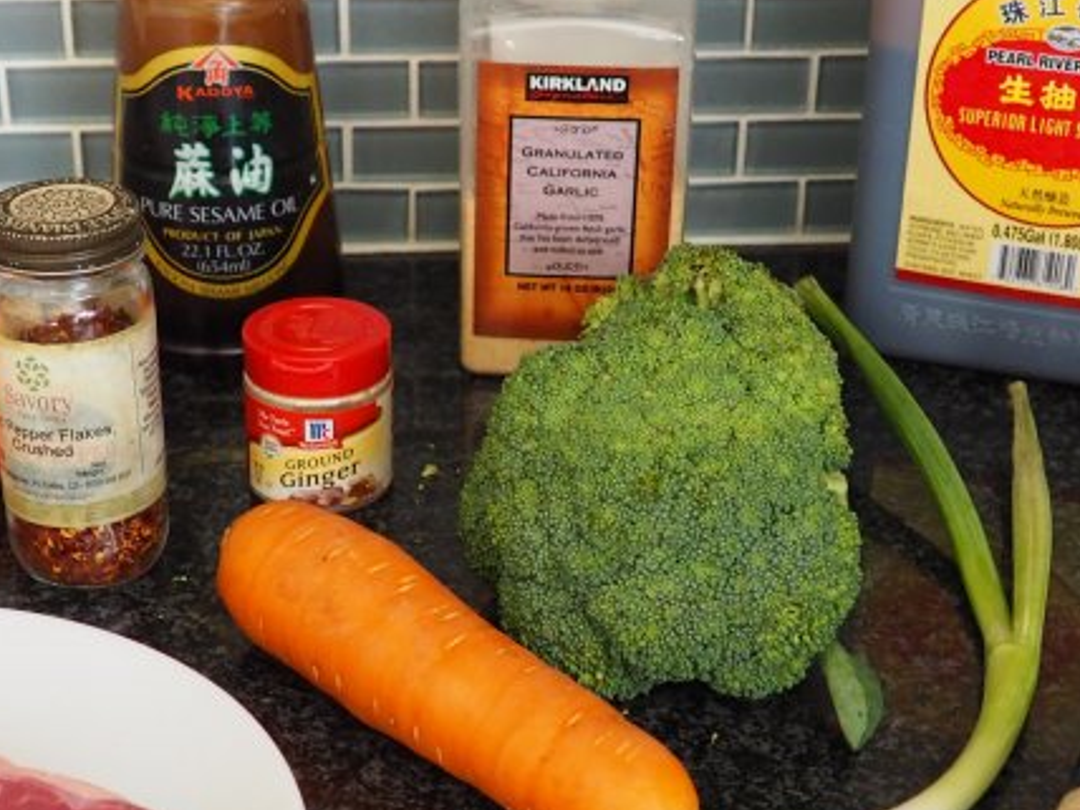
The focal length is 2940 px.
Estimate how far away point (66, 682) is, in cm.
76.1
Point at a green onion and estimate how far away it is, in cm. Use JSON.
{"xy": [995, 632], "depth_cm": 78.7}
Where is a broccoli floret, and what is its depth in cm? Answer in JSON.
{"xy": [675, 488], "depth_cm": 75.9}
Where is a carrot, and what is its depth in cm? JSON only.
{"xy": [452, 682], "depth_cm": 75.2}
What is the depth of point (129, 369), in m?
0.793
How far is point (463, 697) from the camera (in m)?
0.749
